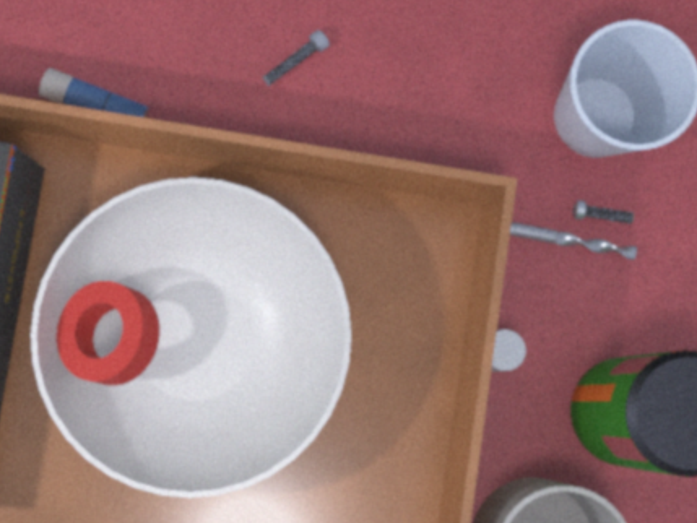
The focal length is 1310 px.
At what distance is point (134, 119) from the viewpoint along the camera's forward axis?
72.7 cm

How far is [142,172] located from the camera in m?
0.797

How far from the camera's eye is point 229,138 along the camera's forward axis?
0.731 m

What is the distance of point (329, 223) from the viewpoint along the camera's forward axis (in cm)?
80.3

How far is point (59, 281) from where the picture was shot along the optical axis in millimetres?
739

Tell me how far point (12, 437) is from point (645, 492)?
15.12 inches

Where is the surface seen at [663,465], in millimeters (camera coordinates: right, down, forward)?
(163, 106, 687)

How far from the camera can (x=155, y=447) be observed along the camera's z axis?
2.490ft

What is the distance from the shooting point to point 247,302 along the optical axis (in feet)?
2.589

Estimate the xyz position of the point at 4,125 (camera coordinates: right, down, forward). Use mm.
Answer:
(-210, -83, 785)

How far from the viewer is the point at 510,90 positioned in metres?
0.826

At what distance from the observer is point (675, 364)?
2.267ft

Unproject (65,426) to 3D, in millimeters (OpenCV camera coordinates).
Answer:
(-156, 91, 718)
